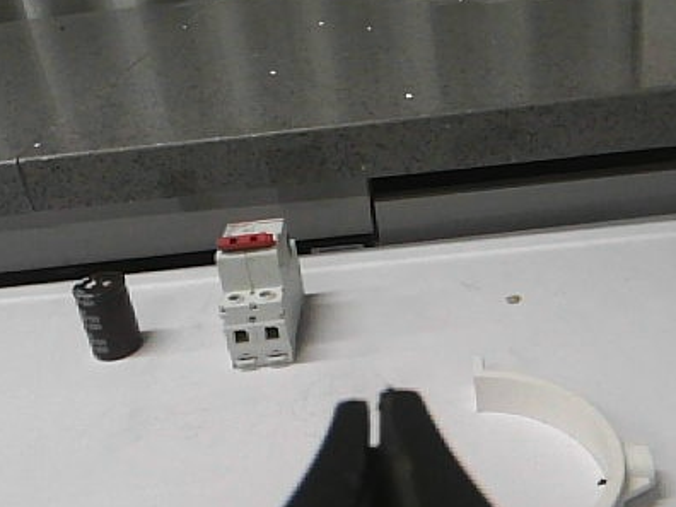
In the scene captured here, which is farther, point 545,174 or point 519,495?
point 545,174

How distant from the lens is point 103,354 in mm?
513

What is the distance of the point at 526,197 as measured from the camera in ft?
1.913

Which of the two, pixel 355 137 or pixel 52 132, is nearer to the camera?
pixel 355 137

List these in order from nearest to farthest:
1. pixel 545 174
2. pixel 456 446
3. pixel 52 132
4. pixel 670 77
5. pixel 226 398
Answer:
pixel 456 446 < pixel 226 398 < pixel 670 77 < pixel 545 174 < pixel 52 132

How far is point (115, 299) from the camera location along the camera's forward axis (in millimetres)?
502

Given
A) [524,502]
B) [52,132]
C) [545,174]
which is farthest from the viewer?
[52,132]

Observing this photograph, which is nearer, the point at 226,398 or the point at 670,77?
the point at 226,398

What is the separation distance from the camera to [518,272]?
21.17 inches

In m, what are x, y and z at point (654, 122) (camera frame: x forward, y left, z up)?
(0.532, -0.203, 0.084)

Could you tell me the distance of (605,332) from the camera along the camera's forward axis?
0.466 meters

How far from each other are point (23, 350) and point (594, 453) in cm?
35.6

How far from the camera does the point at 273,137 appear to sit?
55.4 cm

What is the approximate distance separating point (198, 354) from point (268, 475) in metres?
0.123

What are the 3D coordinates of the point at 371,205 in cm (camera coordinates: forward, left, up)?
(59.4, -2.4, 3.4)

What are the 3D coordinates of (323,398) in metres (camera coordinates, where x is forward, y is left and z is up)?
(0.451, 0.008, -0.077)

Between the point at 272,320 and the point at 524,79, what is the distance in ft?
0.846

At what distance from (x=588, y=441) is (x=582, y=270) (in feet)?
0.552

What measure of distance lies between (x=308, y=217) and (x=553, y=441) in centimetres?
26.5

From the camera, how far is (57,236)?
610mm

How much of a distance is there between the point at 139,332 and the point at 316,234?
14.8cm

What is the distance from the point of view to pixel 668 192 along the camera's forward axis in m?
0.576

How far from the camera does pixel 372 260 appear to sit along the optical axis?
58.4cm
